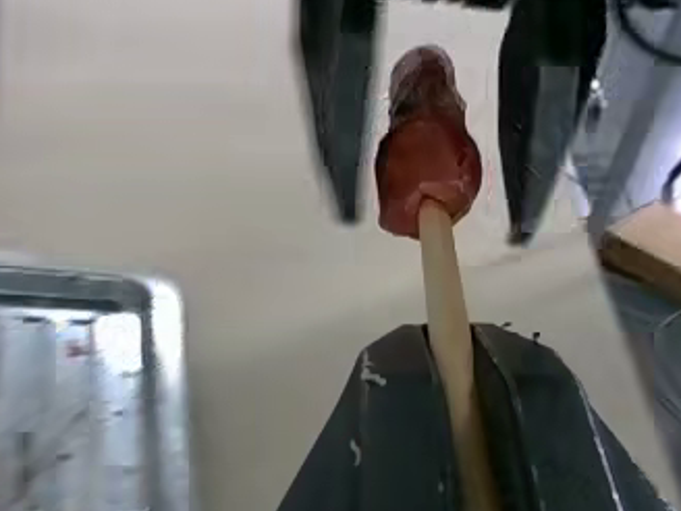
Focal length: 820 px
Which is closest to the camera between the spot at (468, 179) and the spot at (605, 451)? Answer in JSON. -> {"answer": "spot at (605, 451)"}
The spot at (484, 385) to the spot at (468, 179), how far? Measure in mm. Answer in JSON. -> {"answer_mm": 53}
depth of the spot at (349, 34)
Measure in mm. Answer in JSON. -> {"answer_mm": 150}
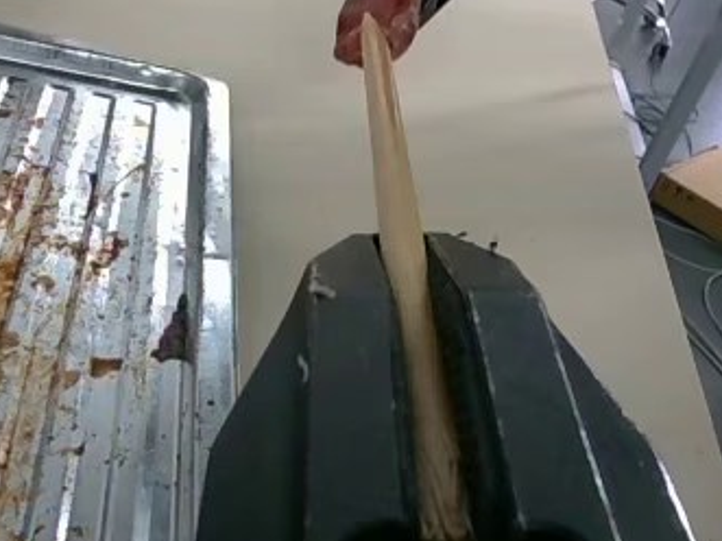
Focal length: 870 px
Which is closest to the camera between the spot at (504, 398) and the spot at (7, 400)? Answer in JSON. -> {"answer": "spot at (504, 398)"}
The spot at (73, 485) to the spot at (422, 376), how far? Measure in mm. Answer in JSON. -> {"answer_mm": 102}
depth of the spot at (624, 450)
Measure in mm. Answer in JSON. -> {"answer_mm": 66}
